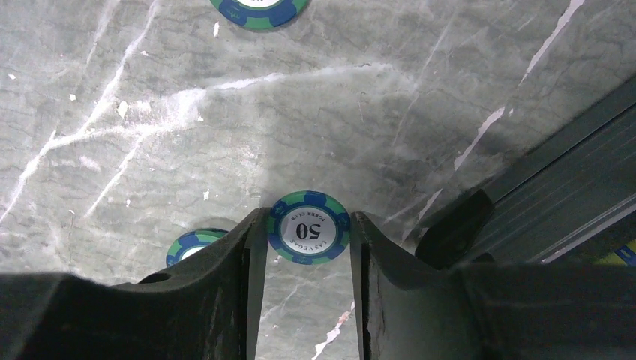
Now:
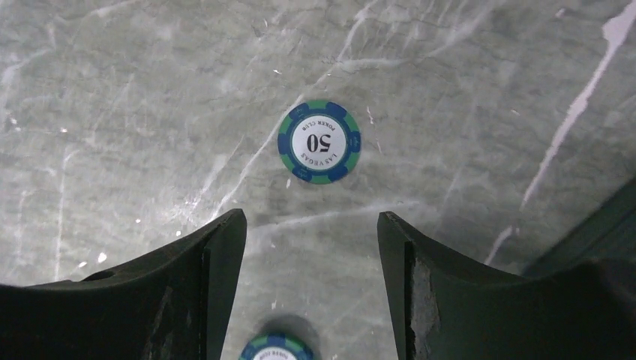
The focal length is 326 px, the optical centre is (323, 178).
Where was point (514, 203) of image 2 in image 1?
[513, 74]
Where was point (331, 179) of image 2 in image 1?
[273, 24]
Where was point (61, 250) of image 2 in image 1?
out of view
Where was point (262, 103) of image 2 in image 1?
out of view
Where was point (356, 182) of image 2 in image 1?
[309, 32]
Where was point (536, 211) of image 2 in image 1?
[539, 88]
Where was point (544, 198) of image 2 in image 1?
[553, 69]
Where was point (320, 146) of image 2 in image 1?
out of view
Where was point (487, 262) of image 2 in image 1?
[467, 151]
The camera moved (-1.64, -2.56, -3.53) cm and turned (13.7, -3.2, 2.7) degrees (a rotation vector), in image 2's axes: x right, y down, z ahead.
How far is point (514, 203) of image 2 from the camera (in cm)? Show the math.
In image 1: (513, 74)
Lens distortion: small
Corrected for the turn = (513, 74) rotated by (-13.7, 3.2, -2.7) degrees = (525, 144)
Disparity in y = 144 - 203 = -59 px
Pixels from centre = 144 - 178 = -34 px
Depth = (focal length * move down - pixels from centre * move ahead) / disparity = (326 * (-2.56) - (-34) * (-3.53)) / (-59) = (-834.56 - 120.02) / (-59) = -954.58 / (-59) = 16.2 cm
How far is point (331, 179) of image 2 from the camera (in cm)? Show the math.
In image 1: (273, 24)
Lens distortion: small
Corrected for the turn = (273, 24) rotated by (-13.7, 3.2, -2.7) degrees = (290, 114)
Disparity in y = 114 - 179 = -65 px
Pixels from centre = 114 - 178 = -64 px
Depth = (focal length * move down - pixels from centre * move ahead) / disparity = (326 * (-2.56) - (-64) * (-3.53)) / (-65) = (-834.56 - 225.92) / (-65) = -1060.48 / (-65) = 16.3 cm
